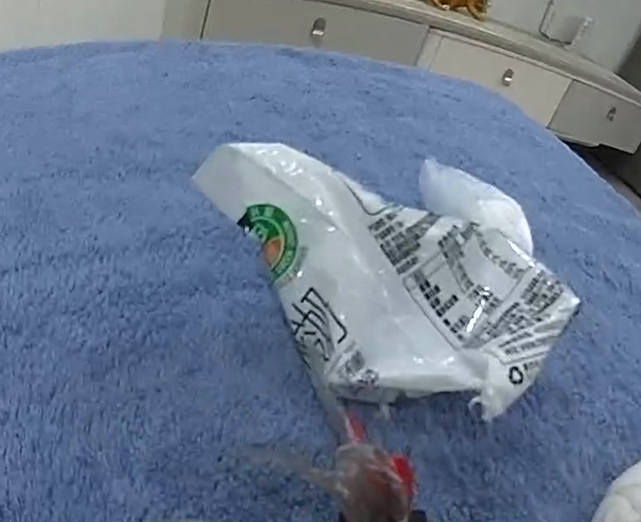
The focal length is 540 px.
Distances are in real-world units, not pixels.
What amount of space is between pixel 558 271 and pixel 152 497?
0.23 meters

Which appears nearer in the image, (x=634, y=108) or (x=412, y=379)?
(x=412, y=379)

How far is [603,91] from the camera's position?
1.66 meters

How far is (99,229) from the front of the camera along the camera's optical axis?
0.657 ft

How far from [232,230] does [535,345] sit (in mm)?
127

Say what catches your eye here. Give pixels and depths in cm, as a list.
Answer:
- white sideboard (418, 36): 131.9 cm
- white printed plastic bag (392, 288): 14.7 cm

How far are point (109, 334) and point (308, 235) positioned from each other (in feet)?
0.23

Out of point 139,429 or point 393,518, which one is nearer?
point 393,518

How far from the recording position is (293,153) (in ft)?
0.52

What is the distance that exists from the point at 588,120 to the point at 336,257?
1.92 m

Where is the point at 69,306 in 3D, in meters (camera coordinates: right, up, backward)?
(-0.085, -0.011, -0.167)

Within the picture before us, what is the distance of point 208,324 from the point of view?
17.4 centimetres

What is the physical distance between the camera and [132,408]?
142mm

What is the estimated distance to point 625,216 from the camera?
1.189 ft

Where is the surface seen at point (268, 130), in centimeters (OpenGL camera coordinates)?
(-3.0, 7.5, -29.7)

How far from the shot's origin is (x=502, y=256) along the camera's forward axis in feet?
0.51

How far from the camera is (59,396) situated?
0.14 meters
